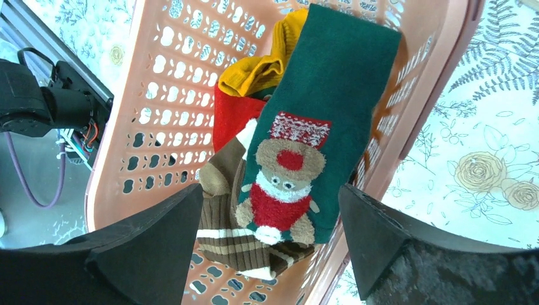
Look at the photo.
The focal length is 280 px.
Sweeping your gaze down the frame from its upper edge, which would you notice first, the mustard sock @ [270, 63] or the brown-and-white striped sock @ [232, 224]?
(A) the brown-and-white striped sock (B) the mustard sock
B
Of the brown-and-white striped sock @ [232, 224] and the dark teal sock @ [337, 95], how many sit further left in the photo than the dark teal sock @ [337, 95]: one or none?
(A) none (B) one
B
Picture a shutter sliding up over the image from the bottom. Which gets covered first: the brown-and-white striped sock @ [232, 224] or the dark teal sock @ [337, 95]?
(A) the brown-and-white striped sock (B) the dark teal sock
A
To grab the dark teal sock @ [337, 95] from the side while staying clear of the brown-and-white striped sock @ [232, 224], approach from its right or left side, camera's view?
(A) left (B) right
B
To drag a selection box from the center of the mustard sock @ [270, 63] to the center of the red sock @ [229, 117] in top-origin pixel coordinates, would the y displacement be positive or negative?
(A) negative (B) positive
B
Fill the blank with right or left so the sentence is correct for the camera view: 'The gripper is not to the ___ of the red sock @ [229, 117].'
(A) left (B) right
A
